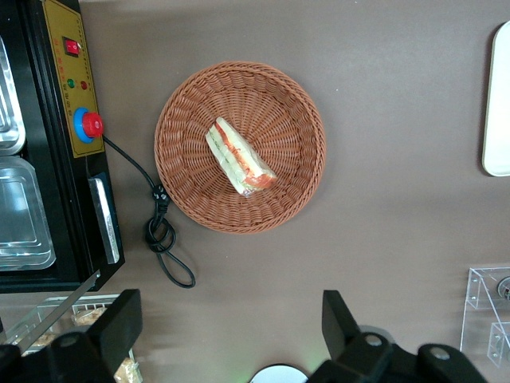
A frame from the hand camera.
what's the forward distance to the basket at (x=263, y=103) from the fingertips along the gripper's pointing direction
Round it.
About 41 centimeters, forward only.
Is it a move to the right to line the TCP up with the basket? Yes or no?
Yes.
